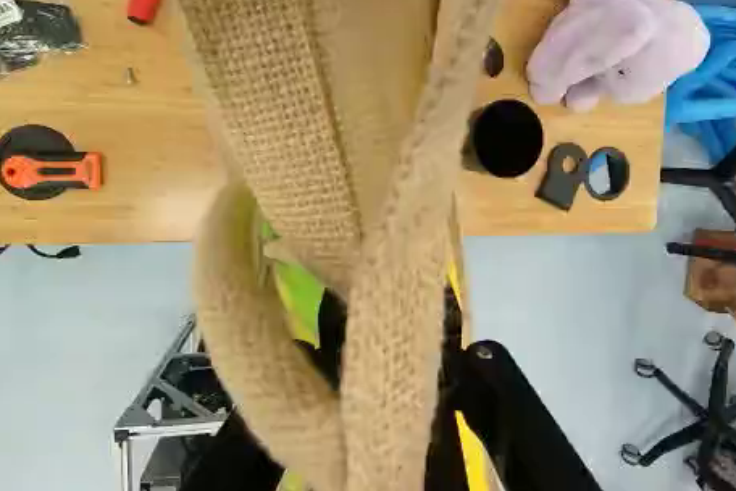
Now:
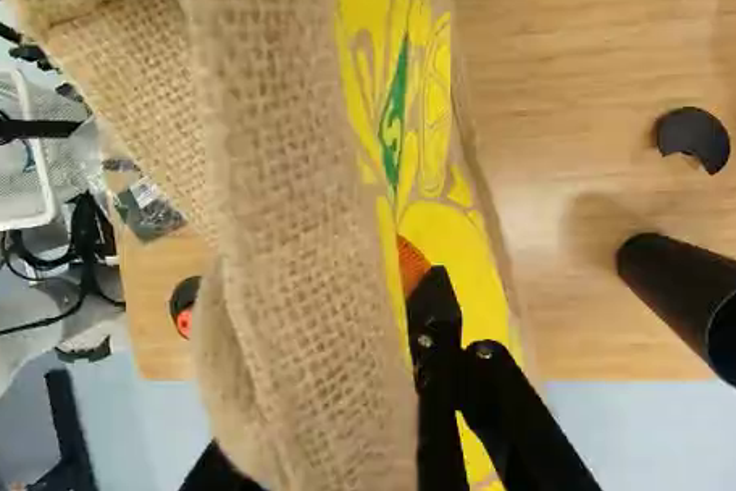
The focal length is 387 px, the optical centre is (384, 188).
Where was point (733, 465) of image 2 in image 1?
hidden
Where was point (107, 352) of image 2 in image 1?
out of view
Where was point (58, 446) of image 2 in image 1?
out of view
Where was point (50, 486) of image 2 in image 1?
out of view
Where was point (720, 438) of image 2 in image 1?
hidden
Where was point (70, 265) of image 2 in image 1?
out of view
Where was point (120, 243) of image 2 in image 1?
out of view
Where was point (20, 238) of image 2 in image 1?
out of view
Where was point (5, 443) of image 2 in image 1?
out of view
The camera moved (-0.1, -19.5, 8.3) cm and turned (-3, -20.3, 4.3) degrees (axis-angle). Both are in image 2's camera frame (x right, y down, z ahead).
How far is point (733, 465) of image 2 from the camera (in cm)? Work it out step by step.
Same point in image 1: hidden, so can't triangulate
Estimated depth ~ 113.2 cm
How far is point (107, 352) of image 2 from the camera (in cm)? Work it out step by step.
Same point in image 1: out of view, so can't triangulate
Estimated depth ~ 74.6 cm
